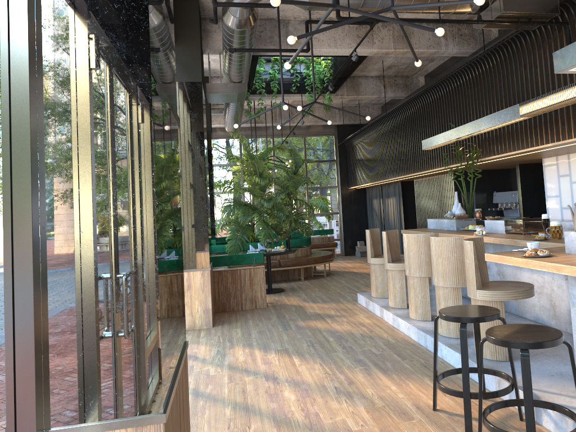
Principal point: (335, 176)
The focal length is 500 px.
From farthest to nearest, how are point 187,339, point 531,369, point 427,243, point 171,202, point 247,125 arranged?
point 247,125, point 187,339, point 427,243, point 531,369, point 171,202

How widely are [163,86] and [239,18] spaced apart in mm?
3434

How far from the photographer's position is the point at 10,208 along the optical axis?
1.63 metres

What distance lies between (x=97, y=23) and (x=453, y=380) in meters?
3.66

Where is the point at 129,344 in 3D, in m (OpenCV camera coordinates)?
(-0.72, 0.59, 1.75)

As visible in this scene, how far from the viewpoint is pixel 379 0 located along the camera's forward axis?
16.9ft

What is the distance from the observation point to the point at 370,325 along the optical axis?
6135mm

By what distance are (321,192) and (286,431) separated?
39.8 feet

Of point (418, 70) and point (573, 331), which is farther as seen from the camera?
point (418, 70)

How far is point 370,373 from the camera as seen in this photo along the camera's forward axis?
4376 millimetres

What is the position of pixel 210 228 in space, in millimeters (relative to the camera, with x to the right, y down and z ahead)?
(-1845, 765, 7342)

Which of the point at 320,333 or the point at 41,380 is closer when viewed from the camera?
the point at 41,380

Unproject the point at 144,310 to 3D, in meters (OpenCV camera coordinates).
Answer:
(-0.67, 0.48, 1.76)

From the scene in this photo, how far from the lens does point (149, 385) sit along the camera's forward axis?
175 centimetres

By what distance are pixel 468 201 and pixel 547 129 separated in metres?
1.72

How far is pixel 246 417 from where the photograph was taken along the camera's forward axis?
3.59 meters

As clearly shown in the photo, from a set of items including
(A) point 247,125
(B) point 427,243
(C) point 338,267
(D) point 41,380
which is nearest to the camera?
(D) point 41,380

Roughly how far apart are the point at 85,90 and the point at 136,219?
49 cm

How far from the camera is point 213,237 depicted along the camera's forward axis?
1048 cm

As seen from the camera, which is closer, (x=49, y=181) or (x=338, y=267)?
(x=49, y=181)

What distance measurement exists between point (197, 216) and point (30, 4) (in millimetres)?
5075

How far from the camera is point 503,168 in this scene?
959 cm

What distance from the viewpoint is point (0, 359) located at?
4.95 ft
